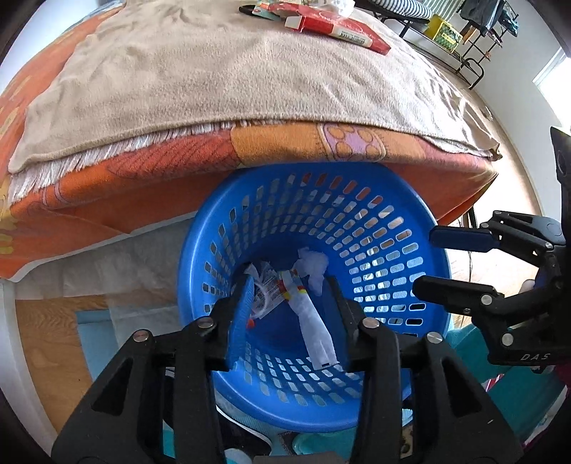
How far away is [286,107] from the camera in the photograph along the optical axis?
0.417 ft

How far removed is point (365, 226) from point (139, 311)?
410 mm

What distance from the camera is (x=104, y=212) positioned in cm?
14.6

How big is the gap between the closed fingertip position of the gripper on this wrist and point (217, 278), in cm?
11.8

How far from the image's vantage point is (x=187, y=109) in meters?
0.109

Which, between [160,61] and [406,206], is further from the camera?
[406,206]

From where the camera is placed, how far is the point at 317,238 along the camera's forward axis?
0.367m

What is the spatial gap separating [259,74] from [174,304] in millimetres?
378

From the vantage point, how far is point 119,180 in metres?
0.094

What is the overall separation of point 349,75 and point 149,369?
0.234m

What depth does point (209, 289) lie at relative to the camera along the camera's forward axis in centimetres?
18.1

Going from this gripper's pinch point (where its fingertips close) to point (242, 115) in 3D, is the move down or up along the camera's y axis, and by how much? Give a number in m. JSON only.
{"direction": "up", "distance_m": 0.100}

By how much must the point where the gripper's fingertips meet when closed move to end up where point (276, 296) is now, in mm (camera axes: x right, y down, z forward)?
(-17, 87, 231)

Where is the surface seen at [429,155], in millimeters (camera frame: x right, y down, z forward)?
(131, -64, 162)

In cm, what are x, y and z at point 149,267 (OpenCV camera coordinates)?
(-25.3, 7.7, 34.4)

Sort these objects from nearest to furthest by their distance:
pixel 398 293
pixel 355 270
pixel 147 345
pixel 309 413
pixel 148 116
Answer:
1. pixel 147 345
2. pixel 148 116
3. pixel 309 413
4. pixel 398 293
5. pixel 355 270

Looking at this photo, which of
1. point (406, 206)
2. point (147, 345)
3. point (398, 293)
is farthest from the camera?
point (398, 293)

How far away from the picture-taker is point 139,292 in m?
0.327

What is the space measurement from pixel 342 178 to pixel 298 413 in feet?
0.743

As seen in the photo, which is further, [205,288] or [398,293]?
[398,293]

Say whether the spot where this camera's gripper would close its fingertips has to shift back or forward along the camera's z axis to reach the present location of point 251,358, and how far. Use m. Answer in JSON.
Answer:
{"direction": "forward", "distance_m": 0.085}

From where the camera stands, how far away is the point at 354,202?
0.257m

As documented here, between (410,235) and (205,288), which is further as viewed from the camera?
(410,235)

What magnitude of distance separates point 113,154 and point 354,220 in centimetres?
27.1

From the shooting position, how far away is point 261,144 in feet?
0.380

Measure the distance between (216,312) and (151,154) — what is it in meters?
0.089

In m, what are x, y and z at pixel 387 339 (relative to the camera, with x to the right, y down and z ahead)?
(0.036, 0.041, 0.065)
